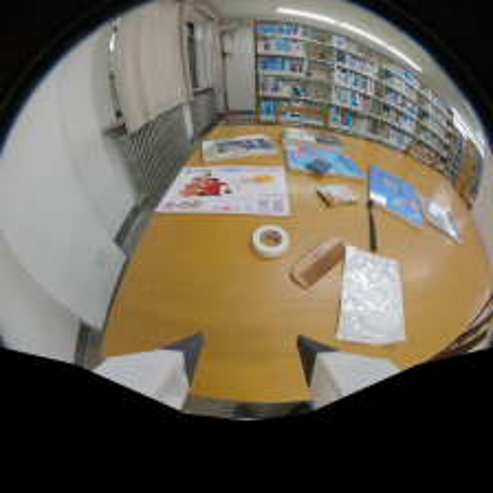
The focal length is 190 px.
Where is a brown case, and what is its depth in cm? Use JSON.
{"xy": [318, 263], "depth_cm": 31.9}
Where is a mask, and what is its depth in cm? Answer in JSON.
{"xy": [370, 293], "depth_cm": 27.5}
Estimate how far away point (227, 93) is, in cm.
343.2
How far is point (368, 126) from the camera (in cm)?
193.0
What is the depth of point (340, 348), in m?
0.227
